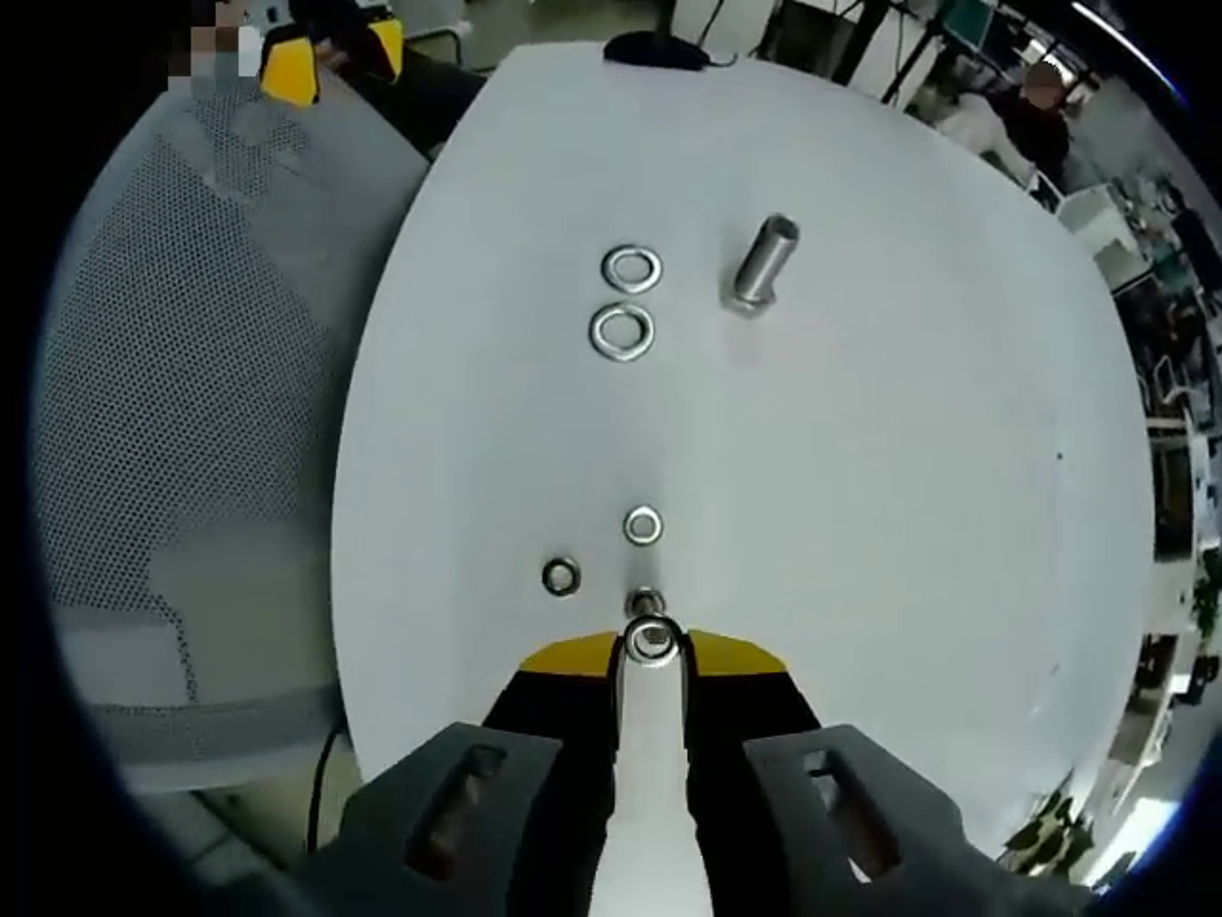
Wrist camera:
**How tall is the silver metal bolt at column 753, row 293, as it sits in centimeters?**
7.0

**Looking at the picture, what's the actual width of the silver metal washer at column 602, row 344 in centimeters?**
3.5

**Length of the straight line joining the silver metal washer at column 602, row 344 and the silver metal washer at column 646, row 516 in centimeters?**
9.5

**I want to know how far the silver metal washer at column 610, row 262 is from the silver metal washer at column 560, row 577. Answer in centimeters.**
18.2

